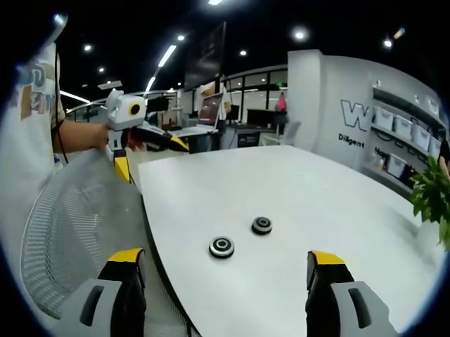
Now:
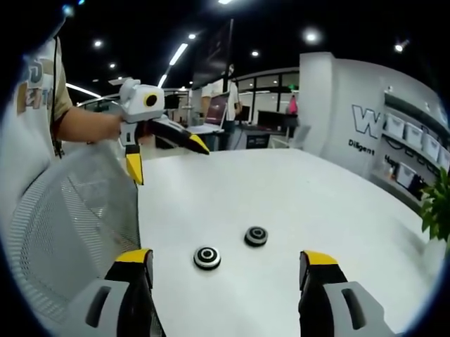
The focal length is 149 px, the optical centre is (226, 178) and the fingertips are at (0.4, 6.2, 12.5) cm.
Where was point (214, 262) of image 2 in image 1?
[228, 251]
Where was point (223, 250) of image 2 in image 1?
[235, 240]
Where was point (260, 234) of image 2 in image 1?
[265, 223]
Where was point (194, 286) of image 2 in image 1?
[213, 275]
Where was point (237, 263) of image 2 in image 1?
[247, 251]
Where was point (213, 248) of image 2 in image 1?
[227, 238]
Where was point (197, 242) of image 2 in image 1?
[211, 233]
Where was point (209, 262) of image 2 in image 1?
[224, 251]
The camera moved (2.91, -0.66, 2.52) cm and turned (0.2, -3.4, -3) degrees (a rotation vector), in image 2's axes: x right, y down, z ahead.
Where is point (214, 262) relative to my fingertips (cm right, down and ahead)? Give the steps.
In image 1: (228, 251)
Lens distortion: too large to triangulate
Estimated depth ≈ 19.5 cm
Right of the camera ≈ -1.9 cm
Down from the camera ≈ 12.5 cm
Offset = (right, down, depth) - fingertips = (-1.9, 12.5, 19.5) - (0.4, 6.2, 12.5) = (-2.3, 6.3, 7.0) cm
Is that point where the fingertips would close? no
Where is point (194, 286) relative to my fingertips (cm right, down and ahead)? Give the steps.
In image 1: (213, 275)
Lens distortion: too large to triangulate
Estimated depth ≈ 16.7 cm
Right of the camera ≈ -4.6 cm
Down from the camera ≈ 15.5 cm
Offset = (right, down, depth) - fingertips = (-4.6, 15.5, 16.7) - (0.4, 6.2, 12.5) = (-5.0, 9.3, 4.2) cm
Is that point where the fingertips would close? no
